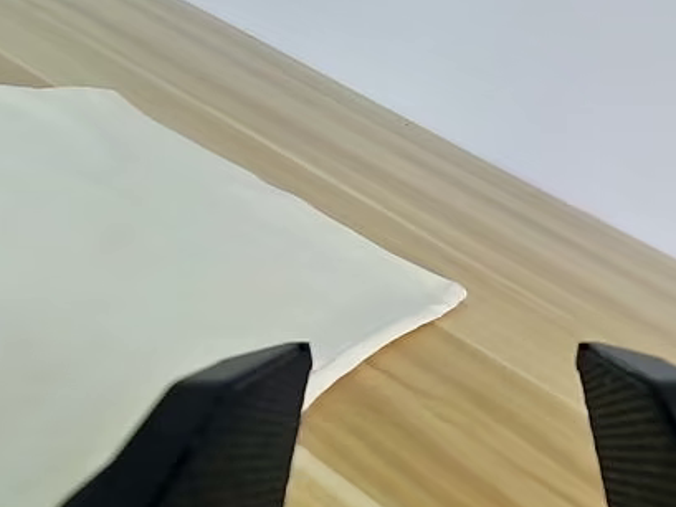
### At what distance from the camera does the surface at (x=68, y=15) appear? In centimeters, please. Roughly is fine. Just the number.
52

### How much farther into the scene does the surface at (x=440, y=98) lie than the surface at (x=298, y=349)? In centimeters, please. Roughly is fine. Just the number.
45

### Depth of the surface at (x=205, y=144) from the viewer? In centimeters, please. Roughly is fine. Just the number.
39

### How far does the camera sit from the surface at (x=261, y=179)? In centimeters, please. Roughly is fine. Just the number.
37

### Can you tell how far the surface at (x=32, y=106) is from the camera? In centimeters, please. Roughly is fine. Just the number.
35

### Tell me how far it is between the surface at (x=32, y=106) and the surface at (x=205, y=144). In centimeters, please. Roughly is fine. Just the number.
10

